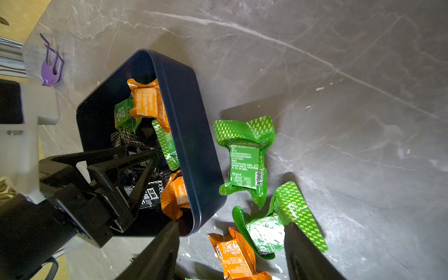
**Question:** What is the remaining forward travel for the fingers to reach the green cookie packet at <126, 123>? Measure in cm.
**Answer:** 15.2cm.

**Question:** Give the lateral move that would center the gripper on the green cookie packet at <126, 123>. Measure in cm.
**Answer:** Left 14.9cm.

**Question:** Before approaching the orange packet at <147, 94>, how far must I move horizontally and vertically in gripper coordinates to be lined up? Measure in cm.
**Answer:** Left 10.1cm and up 4.9cm.

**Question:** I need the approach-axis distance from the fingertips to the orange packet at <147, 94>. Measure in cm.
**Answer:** 13.3cm.

